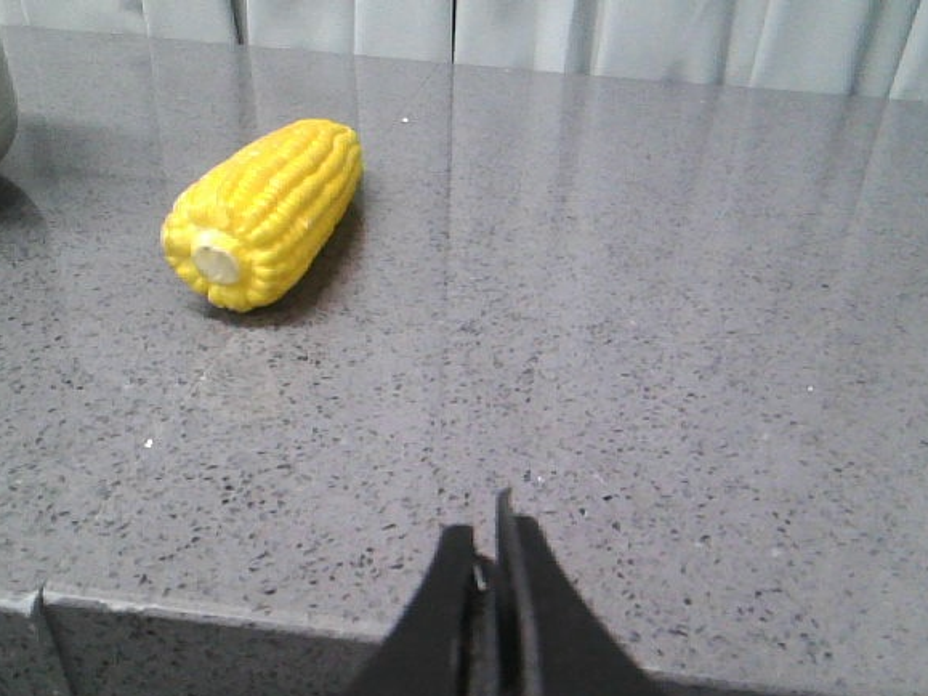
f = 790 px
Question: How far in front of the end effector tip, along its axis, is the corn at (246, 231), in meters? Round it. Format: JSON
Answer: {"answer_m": 0.18}

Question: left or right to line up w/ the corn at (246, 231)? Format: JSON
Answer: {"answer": "left"}

